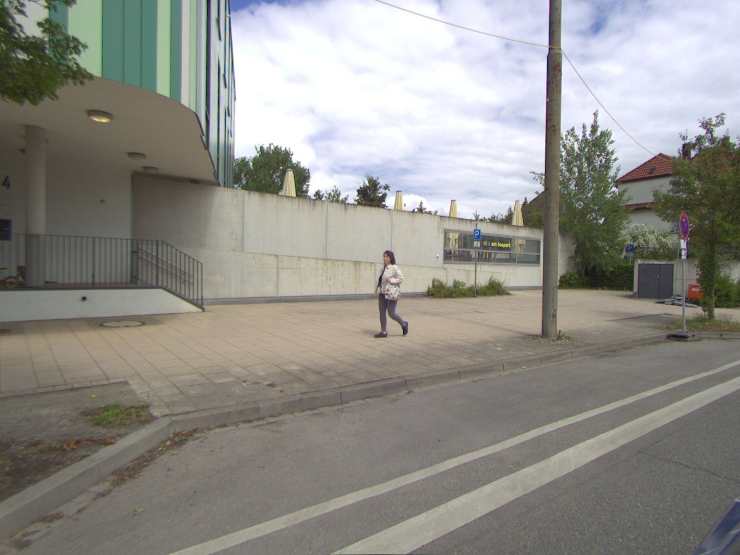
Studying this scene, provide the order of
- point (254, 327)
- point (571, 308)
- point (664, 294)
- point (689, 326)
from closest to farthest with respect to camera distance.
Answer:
point (254, 327) < point (689, 326) < point (571, 308) < point (664, 294)

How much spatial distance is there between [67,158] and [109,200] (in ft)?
4.27

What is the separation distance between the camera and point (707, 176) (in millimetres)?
12960

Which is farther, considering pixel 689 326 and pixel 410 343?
pixel 689 326

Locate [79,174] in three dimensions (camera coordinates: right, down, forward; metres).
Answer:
(-7.50, -2.56, 12.00)

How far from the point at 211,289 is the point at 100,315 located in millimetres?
3360

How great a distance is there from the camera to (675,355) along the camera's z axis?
330 inches

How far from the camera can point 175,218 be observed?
1351cm

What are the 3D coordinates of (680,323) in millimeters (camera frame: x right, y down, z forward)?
(8384, 1192, 12226)

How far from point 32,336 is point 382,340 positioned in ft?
18.1

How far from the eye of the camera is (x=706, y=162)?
41.5 feet

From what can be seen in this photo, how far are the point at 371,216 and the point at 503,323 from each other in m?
8.48

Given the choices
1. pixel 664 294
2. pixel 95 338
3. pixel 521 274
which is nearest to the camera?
pixel 95 338

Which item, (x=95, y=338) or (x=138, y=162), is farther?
(x=138, y=162)

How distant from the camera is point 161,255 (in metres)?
11.7

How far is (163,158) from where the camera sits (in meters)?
11.4

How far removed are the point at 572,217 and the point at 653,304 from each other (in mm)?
11405

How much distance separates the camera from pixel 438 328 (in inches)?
377

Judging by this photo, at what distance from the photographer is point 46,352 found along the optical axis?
632cm

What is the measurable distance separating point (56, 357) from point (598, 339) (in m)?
9.39

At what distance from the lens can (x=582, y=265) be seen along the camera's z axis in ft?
89.6

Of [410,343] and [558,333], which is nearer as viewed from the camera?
[410,343]

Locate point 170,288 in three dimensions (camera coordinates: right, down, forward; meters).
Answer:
(-5.10, 0.26, 11.87)
